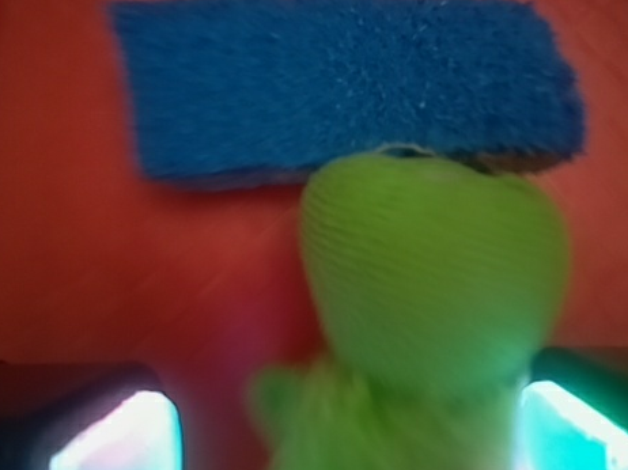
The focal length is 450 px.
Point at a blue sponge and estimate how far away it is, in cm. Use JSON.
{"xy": [344, 83], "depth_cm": 6.8}
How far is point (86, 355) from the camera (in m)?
0.083
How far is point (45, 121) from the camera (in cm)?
8.5
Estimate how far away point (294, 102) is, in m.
0.068
